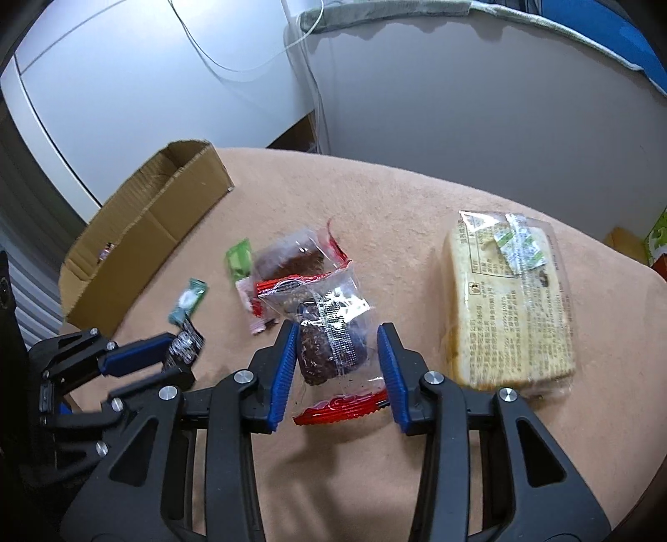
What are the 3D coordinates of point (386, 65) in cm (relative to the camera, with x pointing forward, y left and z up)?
(47.1, -12.3, 47.7)

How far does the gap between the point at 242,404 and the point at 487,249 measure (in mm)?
146

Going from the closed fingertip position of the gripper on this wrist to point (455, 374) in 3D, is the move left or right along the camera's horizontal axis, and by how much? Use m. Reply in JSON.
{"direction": "right", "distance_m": 0.059}

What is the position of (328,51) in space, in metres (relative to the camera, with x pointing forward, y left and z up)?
(0.500, 0.018, 0.557)

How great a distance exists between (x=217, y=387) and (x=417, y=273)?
14.5cm

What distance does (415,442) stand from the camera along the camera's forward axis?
11.3 cm

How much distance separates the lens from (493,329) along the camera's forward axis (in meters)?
0.109

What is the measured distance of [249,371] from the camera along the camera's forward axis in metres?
0.078

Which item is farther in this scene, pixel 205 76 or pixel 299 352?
pixel 205 76

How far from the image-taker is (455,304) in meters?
0.129

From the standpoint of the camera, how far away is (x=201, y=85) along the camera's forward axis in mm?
376

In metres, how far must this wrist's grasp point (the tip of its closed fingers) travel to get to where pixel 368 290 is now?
0.053

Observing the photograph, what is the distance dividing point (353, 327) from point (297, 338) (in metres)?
0.025

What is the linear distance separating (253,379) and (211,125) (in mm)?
555

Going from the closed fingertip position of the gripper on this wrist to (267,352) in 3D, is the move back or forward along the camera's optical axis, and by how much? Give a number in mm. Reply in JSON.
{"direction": "back", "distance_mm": 38}

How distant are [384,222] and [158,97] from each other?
47.3 cm

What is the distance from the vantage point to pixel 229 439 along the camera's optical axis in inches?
1.96

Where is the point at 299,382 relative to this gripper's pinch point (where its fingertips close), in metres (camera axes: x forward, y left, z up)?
(0.021, 0.024, -0.039)

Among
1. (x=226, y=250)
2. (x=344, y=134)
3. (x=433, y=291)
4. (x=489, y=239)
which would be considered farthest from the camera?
(x=344, y=134)

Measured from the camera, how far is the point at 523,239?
128 millimetres

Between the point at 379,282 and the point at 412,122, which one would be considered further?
the point at 412,122

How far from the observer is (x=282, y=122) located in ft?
2.021

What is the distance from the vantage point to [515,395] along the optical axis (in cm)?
6.0

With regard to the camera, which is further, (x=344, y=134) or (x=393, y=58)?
(x=344, y=134)

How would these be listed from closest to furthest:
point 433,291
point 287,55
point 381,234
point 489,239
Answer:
point 489,239, point 433,291, point 381,234, point 287,55

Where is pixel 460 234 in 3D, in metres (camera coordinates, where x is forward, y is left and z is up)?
(0.146, -0.078, 0.019)

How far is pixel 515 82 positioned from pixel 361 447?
0.642 metres
